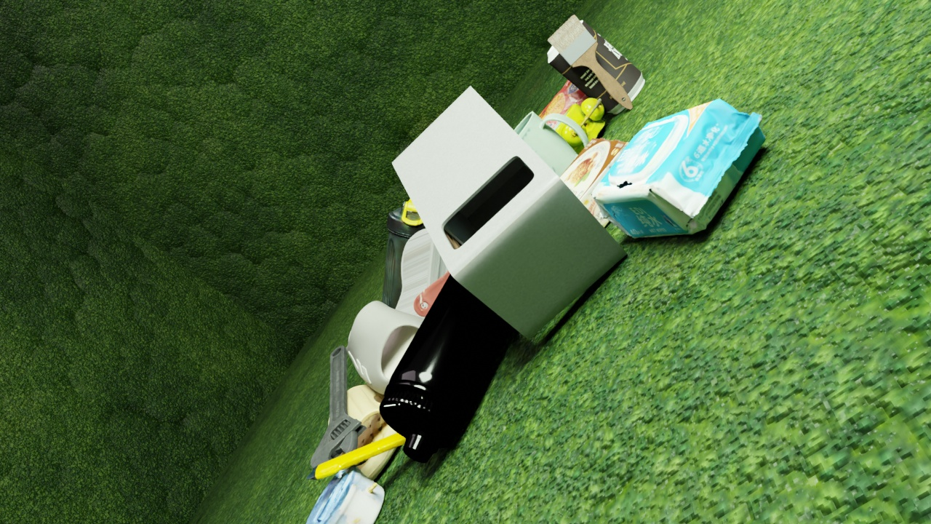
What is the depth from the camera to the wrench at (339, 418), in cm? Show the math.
Edges: (340, 346), (316, 467)
Actual size across the view ≈ 15.6 cm
Size in pixels = √((340 - 316)² + (467 - 346)²) = 123 px
Focal length ≈ 670 px
Distance from the camera = focal length · actual size / size in pixels = 670 · 15.6 / 123 = 85.0 cm
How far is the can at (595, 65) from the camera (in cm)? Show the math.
Edges: (548, 38), (632, 108)
Actual size across the view ≈ 15.2 cm
Size in pixels = √((632 - 548)² + (108 - 38)²) = 109 px
Distance from the camera = focal length · actual size / size in pixels = 670 · 15.2 / 109 = 93.4 cm
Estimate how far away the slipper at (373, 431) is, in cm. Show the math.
Edges: (360, 384), (377, 476)
Actual size across the view ≈ 12.4 cm
Size in pixels = √((377 - 360)² + (476 - 384)²) = 94 px
Distance from the camera = focal length · actual size / size in pixels = 670 · 12.4 / 94 = 88.4 cm
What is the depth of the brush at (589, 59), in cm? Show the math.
Edges: (548, 38), (632, 107)
Actual size across the view ≈ 14.3 cm
Size in pixels = √((632 - 548)² + (107 - 38)²) = 109 px
Distance from the camera = focal length · actual size / size in pixels = 670 · 14.3 / 109 = 87.9 cm
